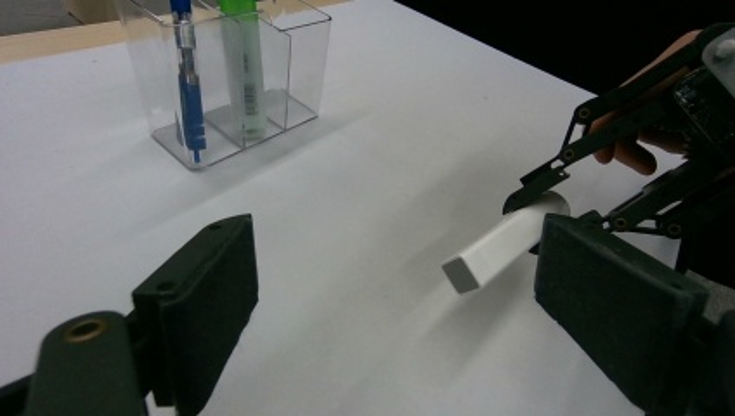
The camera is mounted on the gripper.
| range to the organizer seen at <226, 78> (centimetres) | 23.5 |
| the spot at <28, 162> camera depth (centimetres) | 23.9 |
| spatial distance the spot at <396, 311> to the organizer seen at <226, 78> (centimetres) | 17.6 |
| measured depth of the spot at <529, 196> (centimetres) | 21.1 |
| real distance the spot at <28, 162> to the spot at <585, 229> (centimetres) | 30.9 |
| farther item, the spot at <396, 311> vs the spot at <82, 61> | spot at <82, 61> |
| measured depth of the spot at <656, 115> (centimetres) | 18.2 |
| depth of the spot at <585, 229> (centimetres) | 8.4 |
